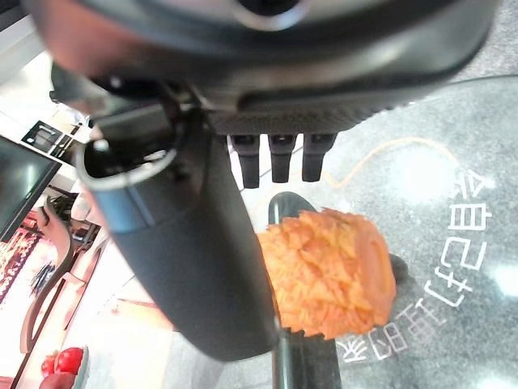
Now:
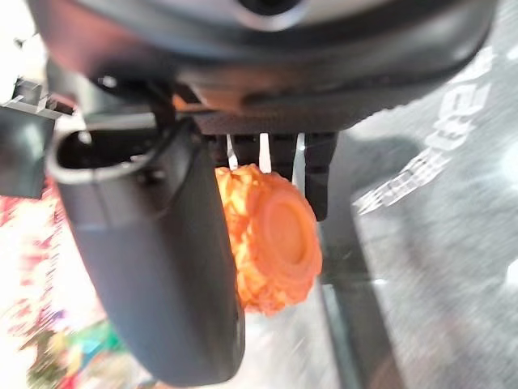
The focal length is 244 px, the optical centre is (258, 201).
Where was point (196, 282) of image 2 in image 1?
on the gripper
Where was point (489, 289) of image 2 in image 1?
out of view
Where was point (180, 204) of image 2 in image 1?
on the gripper
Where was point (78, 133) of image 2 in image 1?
on the gripper
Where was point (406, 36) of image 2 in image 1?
on the gripper
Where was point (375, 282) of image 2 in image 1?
out of view
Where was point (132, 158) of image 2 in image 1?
moved
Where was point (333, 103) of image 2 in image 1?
on the gripper
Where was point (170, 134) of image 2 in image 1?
on the gripper
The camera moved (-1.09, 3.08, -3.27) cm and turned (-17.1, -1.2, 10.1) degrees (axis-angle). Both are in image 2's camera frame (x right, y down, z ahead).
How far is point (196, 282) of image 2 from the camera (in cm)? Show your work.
Match in image 1: it moves with the camera, so can't triangulate
Depth by eye: about 5.3 cm
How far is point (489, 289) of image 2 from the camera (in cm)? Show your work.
Match in image 1: out of view, so can't triangulate
Depth by eye: about 14.2 cm
